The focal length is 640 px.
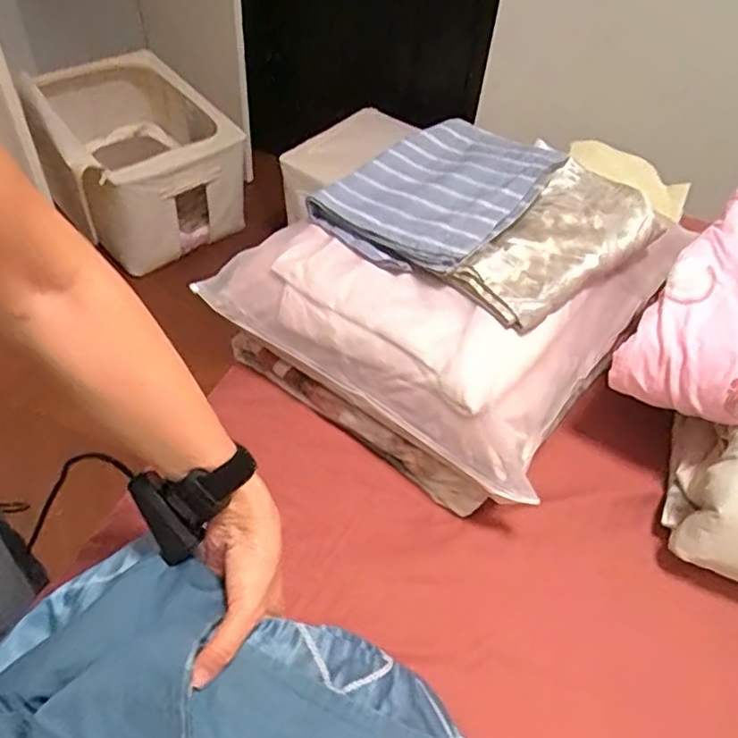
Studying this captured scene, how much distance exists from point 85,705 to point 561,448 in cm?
55.8

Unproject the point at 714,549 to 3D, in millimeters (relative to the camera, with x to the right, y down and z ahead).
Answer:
(333, 173, 613)

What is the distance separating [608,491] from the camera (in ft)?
2.354

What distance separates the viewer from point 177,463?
440 mm

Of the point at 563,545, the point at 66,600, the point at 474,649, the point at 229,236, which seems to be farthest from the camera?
the point at 229,236

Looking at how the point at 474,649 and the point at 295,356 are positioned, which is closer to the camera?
the point at 474,649

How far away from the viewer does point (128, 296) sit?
41.1 centimetres

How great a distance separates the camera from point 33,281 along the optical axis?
0.371 meters

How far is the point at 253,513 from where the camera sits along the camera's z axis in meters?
0.460

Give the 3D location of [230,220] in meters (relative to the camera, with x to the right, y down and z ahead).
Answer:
(-0.411, -0.443, 1.895)

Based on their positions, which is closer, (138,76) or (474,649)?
(474,649)

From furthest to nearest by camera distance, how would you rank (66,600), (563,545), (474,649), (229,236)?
1. (229,236)
2. (563,545)
3. (474,649)
4. (66,600)

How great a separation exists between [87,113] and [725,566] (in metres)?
2.062

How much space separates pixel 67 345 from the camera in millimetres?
394

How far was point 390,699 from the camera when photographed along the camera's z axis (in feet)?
1.587

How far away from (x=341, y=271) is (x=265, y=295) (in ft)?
0.312

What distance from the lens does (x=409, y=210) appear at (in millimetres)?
740

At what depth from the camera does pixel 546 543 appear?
2.191ft

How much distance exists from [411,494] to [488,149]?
0.451 m

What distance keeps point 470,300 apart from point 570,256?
4.94 inches

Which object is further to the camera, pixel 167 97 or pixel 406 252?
pixel 167 97

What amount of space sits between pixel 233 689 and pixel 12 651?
22.0cm

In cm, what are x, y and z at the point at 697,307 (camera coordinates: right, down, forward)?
(33.7, -6.3, 65.3)
